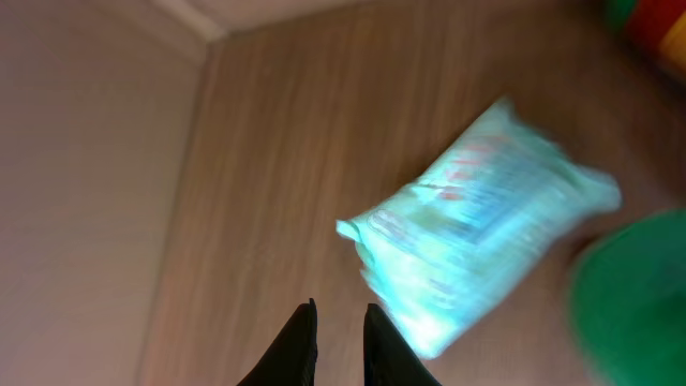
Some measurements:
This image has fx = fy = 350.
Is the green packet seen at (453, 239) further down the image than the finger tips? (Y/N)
N
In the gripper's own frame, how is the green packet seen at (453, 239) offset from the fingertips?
6.3 centimeters right, 3.4 centimeters down, 9.5 centimeters forward
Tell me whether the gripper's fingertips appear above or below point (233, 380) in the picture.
above
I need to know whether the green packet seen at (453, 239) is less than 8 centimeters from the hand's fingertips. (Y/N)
N
